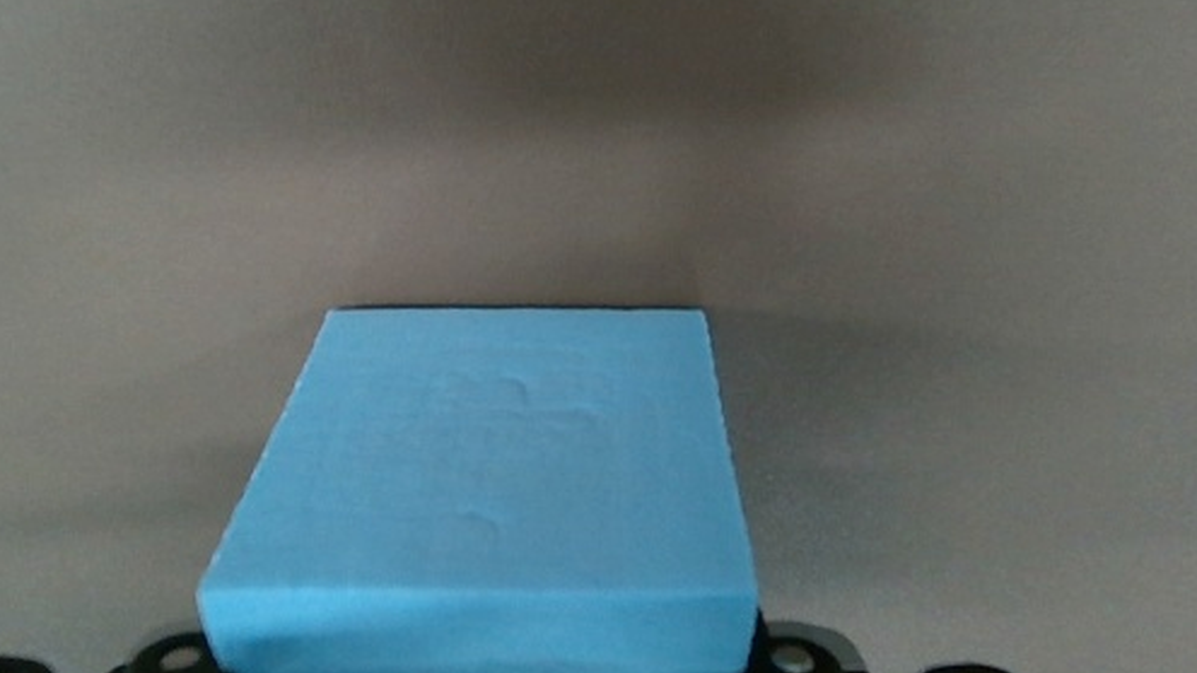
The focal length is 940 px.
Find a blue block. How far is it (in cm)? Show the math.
Position in the image: (481, 575)
Edge pixels: (220, 545), (746, 545)
Apparent span = 746 - 220 = 526 px
True span ≈ 6.3 cm
Depth = focal length × true span / apparent span = 940 × 6.3 / 526 = 11.3 cm
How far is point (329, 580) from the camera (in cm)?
10.6
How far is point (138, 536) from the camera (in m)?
0.183
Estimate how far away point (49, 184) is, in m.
0.150
